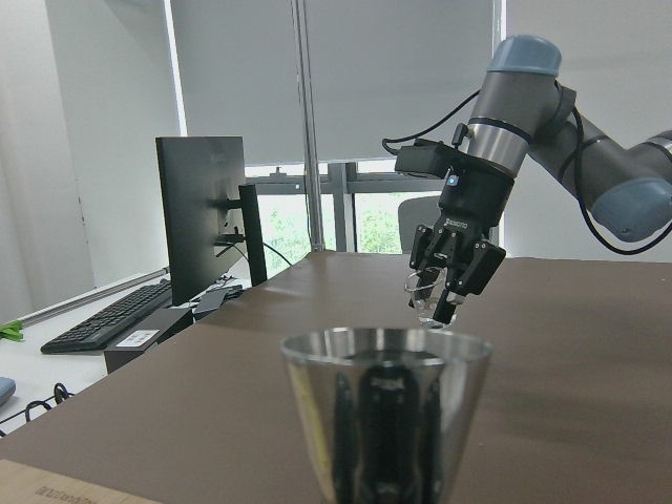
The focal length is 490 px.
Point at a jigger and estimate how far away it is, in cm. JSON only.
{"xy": [385, 396], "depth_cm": 19.6}
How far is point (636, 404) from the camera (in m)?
0.576
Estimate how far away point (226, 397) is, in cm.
64.9
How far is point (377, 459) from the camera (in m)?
0.194
